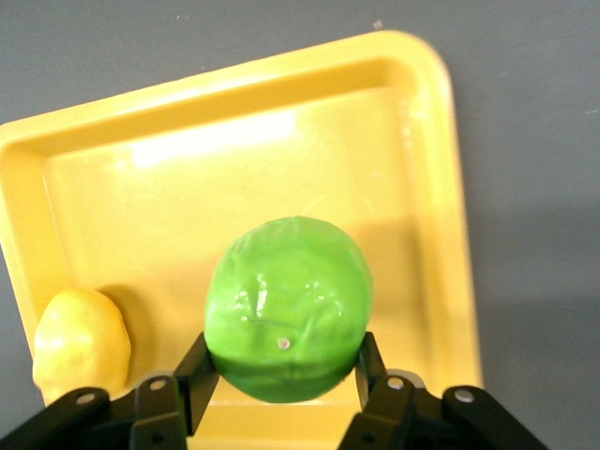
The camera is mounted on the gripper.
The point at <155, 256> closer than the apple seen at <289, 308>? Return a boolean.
False
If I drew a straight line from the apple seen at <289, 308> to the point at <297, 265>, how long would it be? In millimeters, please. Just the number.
15
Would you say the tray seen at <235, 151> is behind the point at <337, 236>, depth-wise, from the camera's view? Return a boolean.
True
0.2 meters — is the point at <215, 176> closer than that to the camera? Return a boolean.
False
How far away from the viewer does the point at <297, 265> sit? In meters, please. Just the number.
0.126
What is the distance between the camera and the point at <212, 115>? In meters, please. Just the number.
0.249
